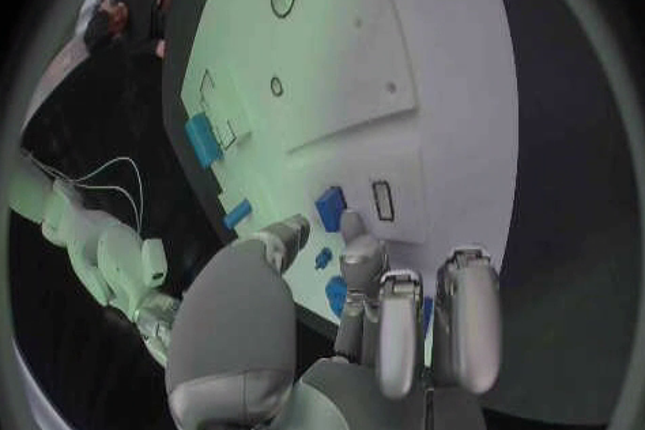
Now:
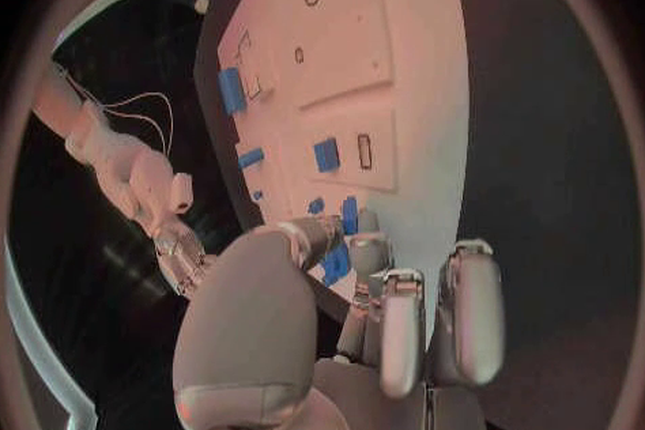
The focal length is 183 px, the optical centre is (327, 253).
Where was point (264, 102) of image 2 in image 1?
[243, 149]
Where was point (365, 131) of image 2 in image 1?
[382, 175]
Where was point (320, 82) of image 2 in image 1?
[312, 118]
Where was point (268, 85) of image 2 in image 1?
[244, 128]
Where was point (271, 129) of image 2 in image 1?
[256, 179]
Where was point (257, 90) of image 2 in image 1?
[232, 136]
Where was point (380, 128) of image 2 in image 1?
[402, 170]
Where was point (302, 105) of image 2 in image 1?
[291, 149]
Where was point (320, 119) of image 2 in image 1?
[317, 163]
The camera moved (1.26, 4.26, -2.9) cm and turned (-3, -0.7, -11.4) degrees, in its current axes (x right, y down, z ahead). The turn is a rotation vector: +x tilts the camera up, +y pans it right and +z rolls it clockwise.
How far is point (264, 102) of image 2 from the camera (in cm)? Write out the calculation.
Same point in image 1: (243, 149)
Lens distortion: too large to triangulate
Depth ≈ 21.3 cm
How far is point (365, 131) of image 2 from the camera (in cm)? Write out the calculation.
Same point in image 1: (382, 175)
Lens distortion: too large to triangulate
Depth ≈ 13.3 cm
